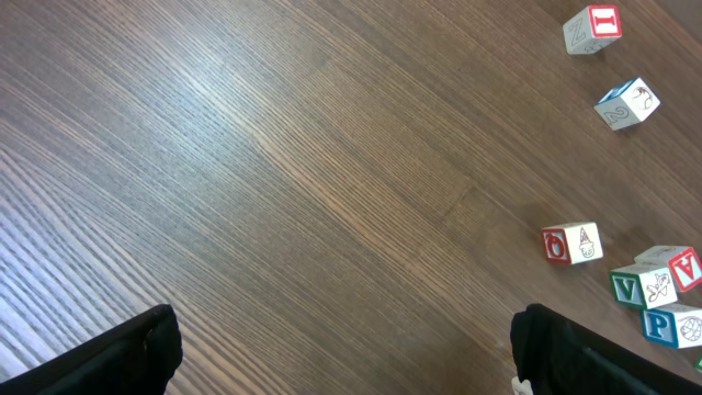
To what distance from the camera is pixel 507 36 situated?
0.331m

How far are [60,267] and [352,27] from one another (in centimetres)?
29.3

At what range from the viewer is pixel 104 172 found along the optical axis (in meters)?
0.264

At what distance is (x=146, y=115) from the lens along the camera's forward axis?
0.896ft

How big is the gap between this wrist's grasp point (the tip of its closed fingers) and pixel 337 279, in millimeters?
190

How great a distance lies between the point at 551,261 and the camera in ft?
1.026

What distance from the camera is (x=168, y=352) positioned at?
90mm

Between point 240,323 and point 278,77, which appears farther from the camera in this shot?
point 278,77

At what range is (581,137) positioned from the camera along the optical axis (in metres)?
0.331

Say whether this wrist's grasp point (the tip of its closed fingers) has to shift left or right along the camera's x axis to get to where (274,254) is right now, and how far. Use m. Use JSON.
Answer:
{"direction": "left", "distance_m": 0.060}

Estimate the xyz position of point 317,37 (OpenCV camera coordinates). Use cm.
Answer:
(-3.0, -13.6, 30.2)

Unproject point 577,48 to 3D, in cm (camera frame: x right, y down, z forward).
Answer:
(21.2, -14.1, 33.2)

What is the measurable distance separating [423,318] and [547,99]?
231 millimetres

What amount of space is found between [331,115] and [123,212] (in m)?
0.176

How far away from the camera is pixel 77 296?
0.830ft

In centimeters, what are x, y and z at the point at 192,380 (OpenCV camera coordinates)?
(-11.7, 13.3, 25.9)

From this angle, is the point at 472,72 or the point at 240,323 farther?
the point at 472,72

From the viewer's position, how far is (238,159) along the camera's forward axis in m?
0.281

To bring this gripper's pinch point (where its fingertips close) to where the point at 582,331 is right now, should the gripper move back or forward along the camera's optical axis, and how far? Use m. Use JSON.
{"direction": "back", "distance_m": 0.020}

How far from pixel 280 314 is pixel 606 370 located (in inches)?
9.41

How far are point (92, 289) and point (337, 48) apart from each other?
0.265 metres

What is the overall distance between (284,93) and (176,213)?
12.7cm

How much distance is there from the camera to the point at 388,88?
0.306m

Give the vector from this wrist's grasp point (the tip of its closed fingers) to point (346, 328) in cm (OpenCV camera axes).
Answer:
(-0.4, 6.9, 18.4)
